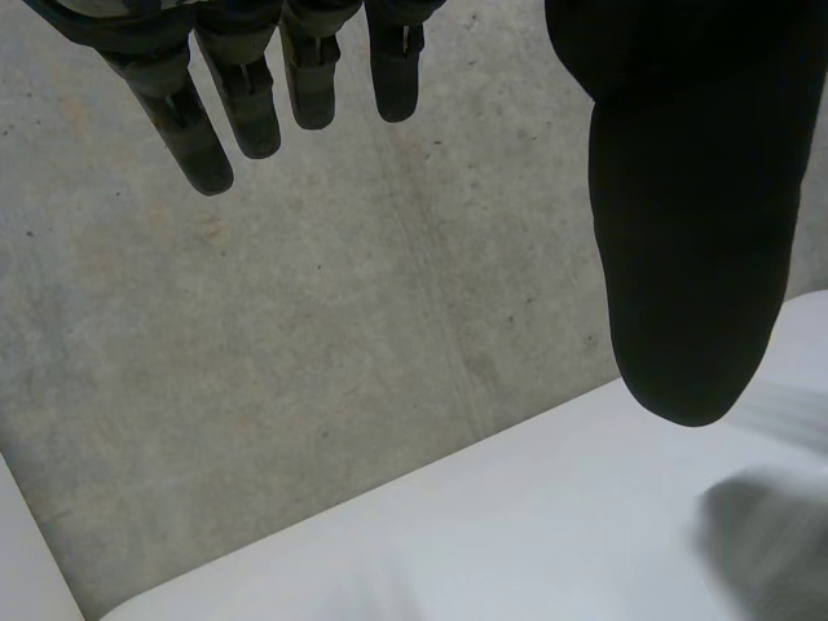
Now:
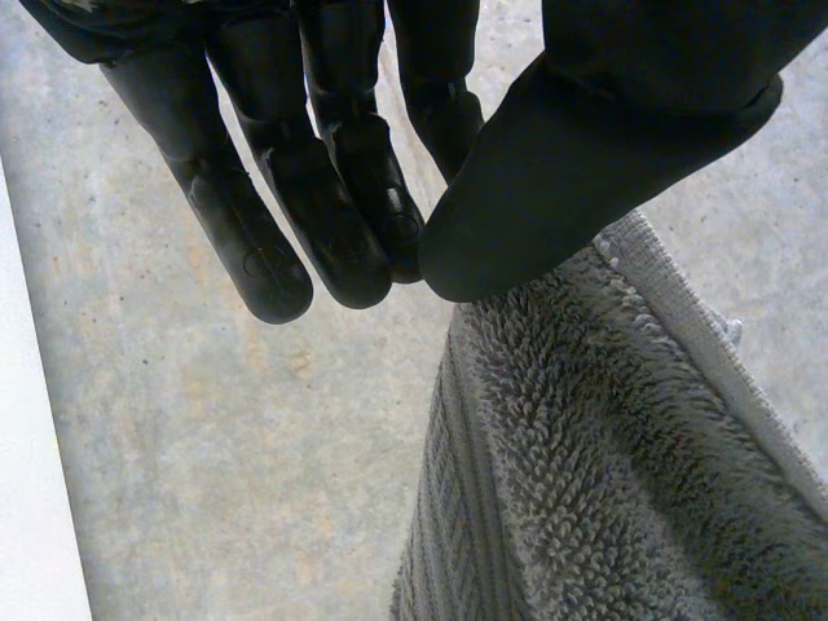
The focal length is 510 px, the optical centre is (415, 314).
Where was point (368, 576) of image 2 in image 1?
[300, 432]
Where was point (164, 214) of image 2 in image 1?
[18, 53]
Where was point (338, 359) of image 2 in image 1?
[252, 223]
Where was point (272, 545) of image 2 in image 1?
[202, 412]
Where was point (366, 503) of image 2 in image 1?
[294, 367]
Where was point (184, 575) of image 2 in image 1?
[114, 447]
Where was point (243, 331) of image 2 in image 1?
[142, 196]
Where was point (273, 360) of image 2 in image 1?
[180, 227]
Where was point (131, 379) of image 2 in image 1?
[16, 254]
